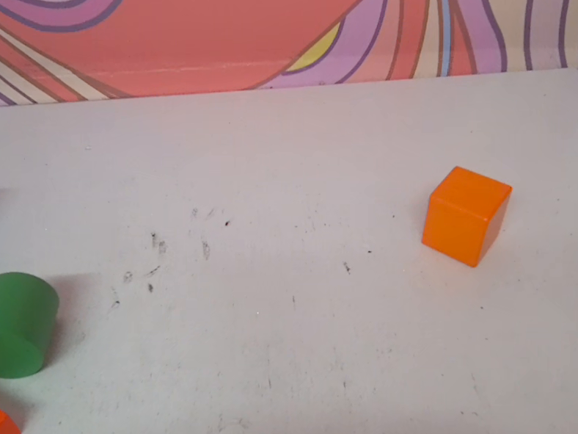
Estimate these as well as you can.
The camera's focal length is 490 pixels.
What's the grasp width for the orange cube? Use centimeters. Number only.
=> 3.5
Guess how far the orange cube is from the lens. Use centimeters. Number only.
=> 23.2
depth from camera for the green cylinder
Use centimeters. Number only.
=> 19.5
